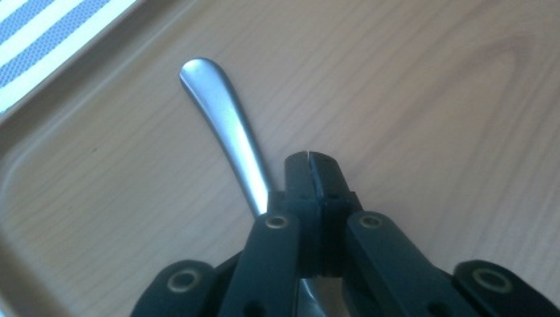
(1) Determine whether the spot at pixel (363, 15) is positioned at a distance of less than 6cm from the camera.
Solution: no
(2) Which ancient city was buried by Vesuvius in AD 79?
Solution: Pompeii
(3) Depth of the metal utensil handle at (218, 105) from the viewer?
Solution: 12.2cm
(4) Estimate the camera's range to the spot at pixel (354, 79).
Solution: 12.7cm
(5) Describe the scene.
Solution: A shiny metal utensil lies on a wood-grain surface with a raised rim, partly hidden behind a dark gripper. A blue and white striped area shows in the top left corner.
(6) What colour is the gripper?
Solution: The gripper is black.
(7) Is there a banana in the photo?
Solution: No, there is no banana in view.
